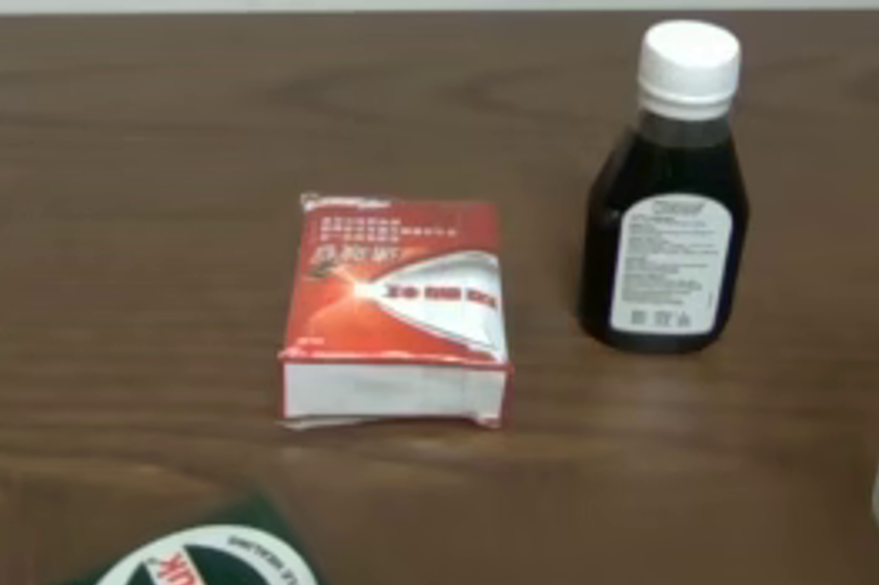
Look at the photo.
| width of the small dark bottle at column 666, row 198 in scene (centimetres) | 4.6 |
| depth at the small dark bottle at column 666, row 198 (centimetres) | 34.1 |
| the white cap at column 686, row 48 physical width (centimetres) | 2.9 |
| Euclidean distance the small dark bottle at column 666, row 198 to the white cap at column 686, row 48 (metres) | 0.048 |
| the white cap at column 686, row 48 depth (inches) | 12.9 |
